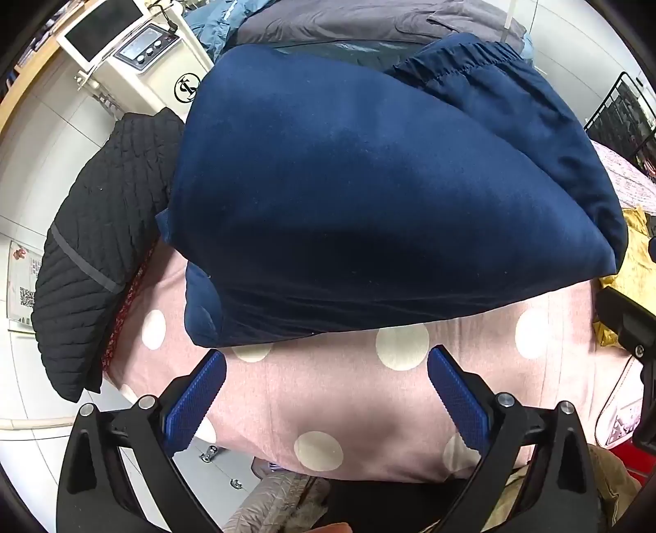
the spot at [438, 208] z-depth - 7.8 centimetres
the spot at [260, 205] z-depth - 8.4 centimetres
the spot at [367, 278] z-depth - 10.7 centimetres
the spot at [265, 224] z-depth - 8.9 centimetres
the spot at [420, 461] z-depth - 25.2 centimetres
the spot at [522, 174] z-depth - 7.2 centimetres
